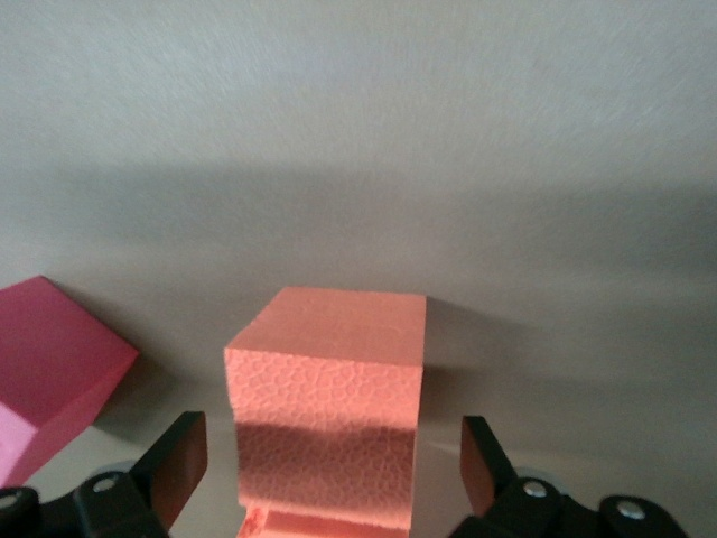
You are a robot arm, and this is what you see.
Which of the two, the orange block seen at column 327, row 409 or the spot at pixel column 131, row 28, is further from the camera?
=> The spot at pixel column 131, row 28.
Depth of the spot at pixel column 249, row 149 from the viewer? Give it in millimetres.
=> 170 mm.
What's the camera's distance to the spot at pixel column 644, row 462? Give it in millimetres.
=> 184 mm.
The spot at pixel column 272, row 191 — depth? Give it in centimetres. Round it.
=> 17 cm.
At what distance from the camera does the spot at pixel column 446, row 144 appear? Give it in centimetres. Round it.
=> 16 cm.
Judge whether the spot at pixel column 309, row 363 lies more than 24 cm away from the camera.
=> No.
